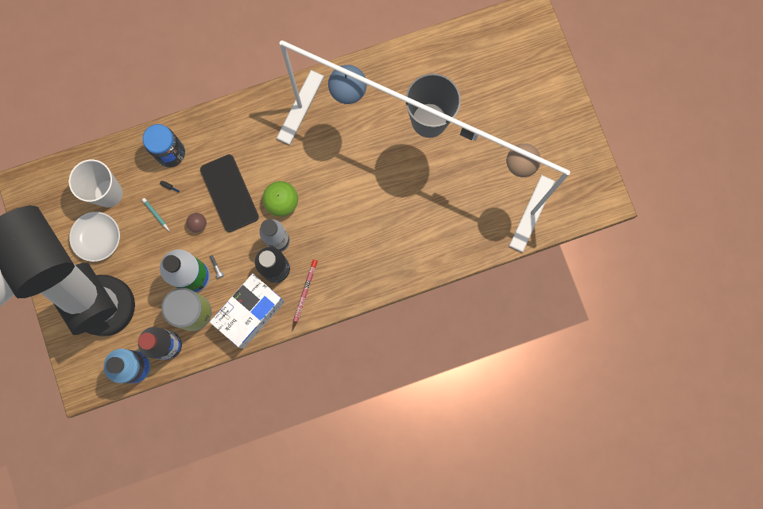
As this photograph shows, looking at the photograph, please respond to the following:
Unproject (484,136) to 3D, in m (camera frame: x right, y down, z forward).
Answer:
(0.168, -0.193, 1.457)

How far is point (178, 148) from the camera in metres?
1.751

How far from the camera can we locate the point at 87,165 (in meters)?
1.708

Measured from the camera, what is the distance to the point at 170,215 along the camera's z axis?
1.794m

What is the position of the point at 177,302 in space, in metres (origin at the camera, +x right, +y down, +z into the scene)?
(-0.379, 0.089, 1.658)

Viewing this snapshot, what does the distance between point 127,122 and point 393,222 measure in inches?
51.78

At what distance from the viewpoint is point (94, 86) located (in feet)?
9.145

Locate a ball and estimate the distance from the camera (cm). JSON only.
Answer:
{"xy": [522, 161], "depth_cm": 146.4}

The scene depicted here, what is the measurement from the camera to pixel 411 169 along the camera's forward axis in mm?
1809

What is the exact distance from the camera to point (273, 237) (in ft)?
5.446

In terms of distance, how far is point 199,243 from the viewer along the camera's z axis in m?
1.786

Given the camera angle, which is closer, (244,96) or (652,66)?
(244,96)

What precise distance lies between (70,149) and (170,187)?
22.4cm

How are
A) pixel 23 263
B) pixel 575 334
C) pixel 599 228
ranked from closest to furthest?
pixel 23 263 < pixel 599 228 < pixel 575 334

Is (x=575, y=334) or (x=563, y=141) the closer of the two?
(x=563, y=141)

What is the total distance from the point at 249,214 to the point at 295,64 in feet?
3.723

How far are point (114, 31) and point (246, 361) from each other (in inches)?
44.17

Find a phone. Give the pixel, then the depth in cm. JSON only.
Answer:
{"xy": [229, 193], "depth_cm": 179.3}

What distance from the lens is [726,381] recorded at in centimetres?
265.3
